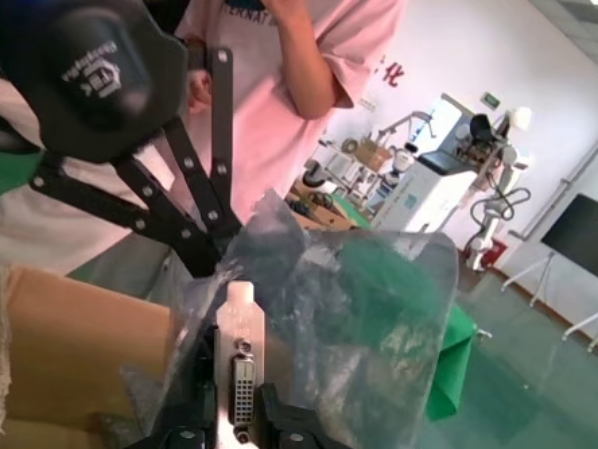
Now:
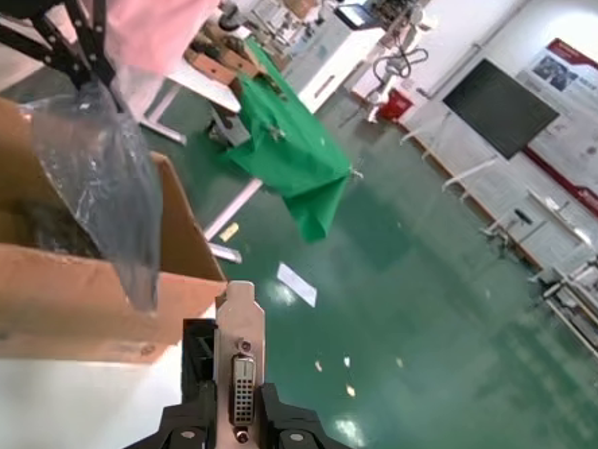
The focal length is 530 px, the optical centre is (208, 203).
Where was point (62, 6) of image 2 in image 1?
[162, 140]
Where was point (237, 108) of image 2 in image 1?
[336, 267]
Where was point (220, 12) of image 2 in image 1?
[304, 168]
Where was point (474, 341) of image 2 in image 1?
out of view
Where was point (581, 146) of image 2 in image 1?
out of view
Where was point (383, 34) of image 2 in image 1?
[475, 177]
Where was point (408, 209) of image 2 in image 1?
[531, 367]
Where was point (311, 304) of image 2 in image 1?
out of view
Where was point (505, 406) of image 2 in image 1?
out of view
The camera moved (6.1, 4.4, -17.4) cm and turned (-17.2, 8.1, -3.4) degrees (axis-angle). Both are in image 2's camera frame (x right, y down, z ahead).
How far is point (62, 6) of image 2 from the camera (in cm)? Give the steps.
In image 1: (162, 140)
Lens distortion: small
With the camera's turn undone = (162, 140) rotated by (17.2, -8.1, 3.4) degrees = (86, -42)
Disparity in y = -42 - 6 = -48 px
Pixels from centre = -42 - 203 = -245 px
Depth = (focal length * move down - pixels from centre * move ahead) / disparity = (530 * 4.4 - (-245) * (-17.4)) / (-48) = (2332 - 4263) / (-48) = -1931 / (-48) = 40.2 cm
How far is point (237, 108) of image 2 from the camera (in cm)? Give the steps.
In image 1: (336, 267)
Lens distortion: small
With the camera's turn undone = (336, 267) rotated by (17.2, -8.1, 3.4) degrees = (260, 112)
Disparity in x = 260 - 237 = 23 px
Pixels from centre = 260 - 208 = 52 px
Depth = (focal length * move right - pixels from centre * move ahead) / disparity = (530 * 6.1 - 52 * (-17.4)) / 23 = (3233 - (-904.8)) / 23 = 4137.8 / 23 = 179.9 cm
